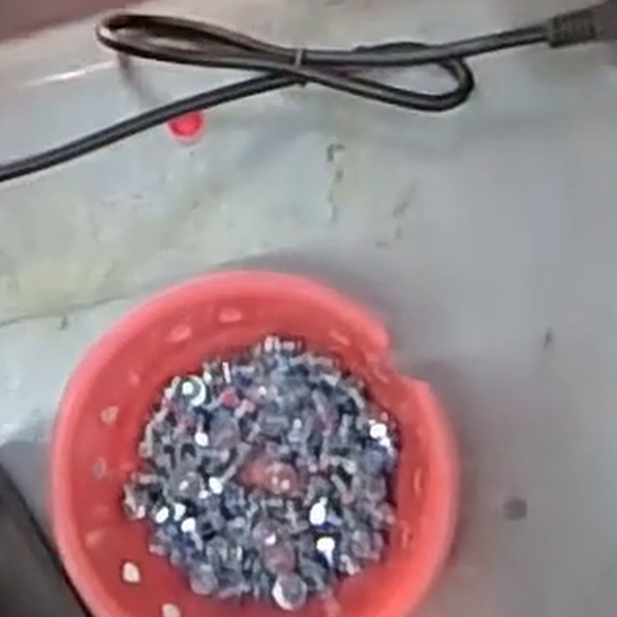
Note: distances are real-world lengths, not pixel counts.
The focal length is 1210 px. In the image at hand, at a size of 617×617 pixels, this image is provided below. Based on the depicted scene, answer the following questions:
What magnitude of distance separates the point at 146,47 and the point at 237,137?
0.066 metres

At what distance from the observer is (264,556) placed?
592mm

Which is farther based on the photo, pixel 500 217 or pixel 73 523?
pixel 500 217

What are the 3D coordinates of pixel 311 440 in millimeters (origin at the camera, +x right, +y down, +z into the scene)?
(1, 64, 594)

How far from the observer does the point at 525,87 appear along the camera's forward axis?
602mm

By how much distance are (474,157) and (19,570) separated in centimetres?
31.3

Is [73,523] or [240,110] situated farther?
[240,110]

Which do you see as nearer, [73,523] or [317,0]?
[73,523]

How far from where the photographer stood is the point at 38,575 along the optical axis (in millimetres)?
613

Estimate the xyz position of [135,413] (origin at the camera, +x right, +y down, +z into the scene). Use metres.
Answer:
(-0.086, 0.052, 0.595)

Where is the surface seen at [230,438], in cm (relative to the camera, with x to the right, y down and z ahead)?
(-3.9, 6.5, 60.0)

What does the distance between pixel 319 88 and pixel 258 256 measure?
9.1 cm

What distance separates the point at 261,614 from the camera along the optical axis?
58.5cm

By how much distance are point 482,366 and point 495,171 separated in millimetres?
97

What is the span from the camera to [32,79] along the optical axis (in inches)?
25.09

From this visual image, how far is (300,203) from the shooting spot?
0.621m

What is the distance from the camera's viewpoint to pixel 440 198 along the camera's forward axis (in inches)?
24.13

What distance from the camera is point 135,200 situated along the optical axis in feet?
2.075

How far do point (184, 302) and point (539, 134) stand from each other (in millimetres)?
196

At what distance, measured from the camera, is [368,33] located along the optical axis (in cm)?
63.0

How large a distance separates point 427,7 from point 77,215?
212mm
